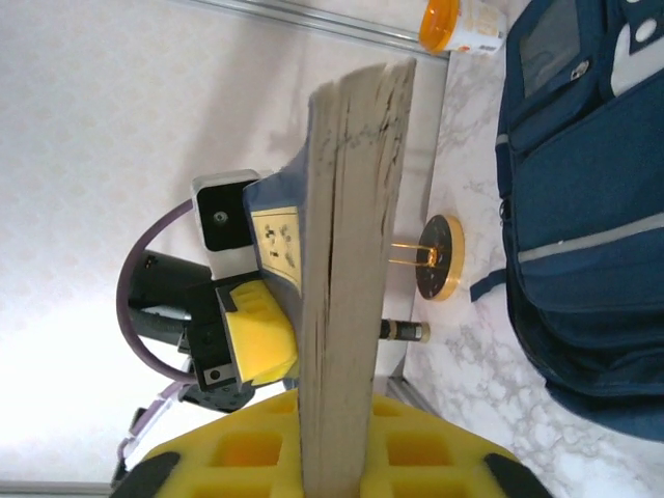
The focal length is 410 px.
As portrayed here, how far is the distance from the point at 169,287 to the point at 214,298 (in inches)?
3.12

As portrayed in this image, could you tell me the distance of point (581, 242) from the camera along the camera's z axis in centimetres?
33.8

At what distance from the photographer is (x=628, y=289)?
29.1cm

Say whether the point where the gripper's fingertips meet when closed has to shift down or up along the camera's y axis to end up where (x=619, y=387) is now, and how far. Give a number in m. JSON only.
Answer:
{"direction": "down", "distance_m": 0.063}

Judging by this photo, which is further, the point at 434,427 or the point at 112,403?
the point at 112,403

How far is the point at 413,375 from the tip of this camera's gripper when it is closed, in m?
0.742

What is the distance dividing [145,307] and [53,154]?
634 millimetres

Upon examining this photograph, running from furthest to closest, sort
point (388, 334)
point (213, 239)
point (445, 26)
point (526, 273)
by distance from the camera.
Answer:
1. point (388, 334)
2. point (445, 26)
3. point (526, 273)
4. point (213, 239)

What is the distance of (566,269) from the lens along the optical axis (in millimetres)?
351

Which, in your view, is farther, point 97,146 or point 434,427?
point 97,146

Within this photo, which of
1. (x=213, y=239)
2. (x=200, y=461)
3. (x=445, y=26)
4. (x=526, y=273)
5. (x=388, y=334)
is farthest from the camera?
(x=388, y=334)

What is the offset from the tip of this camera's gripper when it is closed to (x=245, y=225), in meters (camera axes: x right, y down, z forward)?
(-0.052, -0.052, 0.152)

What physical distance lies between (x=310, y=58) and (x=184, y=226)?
1.391ft

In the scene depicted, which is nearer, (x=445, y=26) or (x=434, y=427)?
(x=434, y=427)

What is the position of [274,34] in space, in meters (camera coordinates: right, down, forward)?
(-0.115, -0.435, 0.810)

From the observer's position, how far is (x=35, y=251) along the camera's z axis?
763 millimetres

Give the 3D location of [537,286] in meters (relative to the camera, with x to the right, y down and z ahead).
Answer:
(0.194, 0.032, 0.383)

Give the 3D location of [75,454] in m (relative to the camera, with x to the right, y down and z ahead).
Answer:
(-0.517, 0.408, 0.815)

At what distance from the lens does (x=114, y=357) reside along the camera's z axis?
0.806 m

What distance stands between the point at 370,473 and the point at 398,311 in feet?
2.814

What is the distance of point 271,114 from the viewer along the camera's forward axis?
2.705 feet

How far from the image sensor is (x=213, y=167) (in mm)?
809

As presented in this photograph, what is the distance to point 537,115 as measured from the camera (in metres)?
0.412

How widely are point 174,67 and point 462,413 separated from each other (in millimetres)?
792

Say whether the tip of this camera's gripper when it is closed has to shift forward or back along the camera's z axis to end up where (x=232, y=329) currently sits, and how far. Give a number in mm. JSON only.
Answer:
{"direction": "forward", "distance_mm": 99}

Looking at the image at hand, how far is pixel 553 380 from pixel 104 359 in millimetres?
791

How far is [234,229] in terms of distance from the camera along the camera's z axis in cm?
24.3
